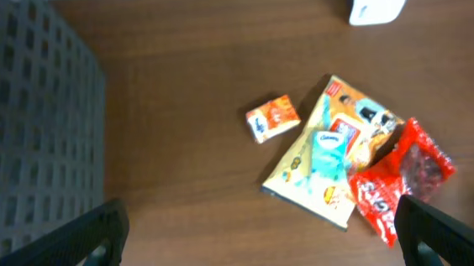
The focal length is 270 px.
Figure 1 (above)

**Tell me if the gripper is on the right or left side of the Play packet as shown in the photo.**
Left.

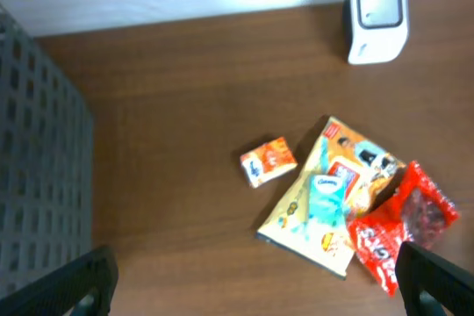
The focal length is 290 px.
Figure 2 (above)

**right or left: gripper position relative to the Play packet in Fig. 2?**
Left.

